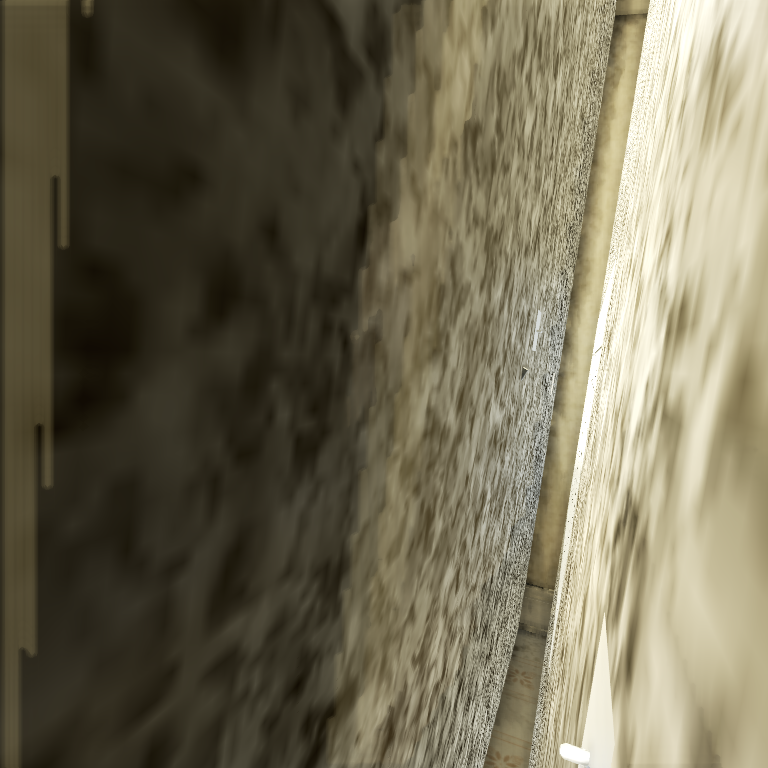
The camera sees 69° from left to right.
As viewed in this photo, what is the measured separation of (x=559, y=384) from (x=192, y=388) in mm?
2312

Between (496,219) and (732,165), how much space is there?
1.423 ft

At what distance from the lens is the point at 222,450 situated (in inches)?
6.67

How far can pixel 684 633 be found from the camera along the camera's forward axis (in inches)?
3.45

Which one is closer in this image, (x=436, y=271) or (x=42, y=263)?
(x=42, y=263)

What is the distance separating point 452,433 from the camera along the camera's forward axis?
19.09 inches

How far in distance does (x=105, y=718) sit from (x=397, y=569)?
25.8 cm

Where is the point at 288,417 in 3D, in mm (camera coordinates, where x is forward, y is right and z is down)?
(205, -35, 12)

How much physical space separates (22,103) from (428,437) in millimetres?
336

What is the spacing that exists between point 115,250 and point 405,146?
19.0 centimetres

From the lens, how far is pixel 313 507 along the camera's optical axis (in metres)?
0.237

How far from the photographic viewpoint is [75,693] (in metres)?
0.129

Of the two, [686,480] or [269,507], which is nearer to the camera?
[686,480]

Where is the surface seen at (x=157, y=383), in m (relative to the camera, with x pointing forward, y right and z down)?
(0.139, -0.057, 0.000)

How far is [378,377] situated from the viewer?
0.288 metres

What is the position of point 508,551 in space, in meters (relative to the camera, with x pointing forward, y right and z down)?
(1.261, 0.283, 0.380)

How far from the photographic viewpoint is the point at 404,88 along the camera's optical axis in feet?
0.860

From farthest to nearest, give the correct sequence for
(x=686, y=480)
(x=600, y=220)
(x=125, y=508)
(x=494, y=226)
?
(x=600, y=220) → (x=494, y=226) → (x=125, y=508) → (x=686, y=480)

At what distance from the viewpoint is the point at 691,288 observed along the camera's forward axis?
0.437 ft

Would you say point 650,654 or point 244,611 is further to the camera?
point 244,611

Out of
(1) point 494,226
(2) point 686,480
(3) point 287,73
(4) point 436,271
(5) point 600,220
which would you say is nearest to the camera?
(2) point 686,480

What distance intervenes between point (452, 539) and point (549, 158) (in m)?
0.610

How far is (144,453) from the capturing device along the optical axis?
0.139 meters
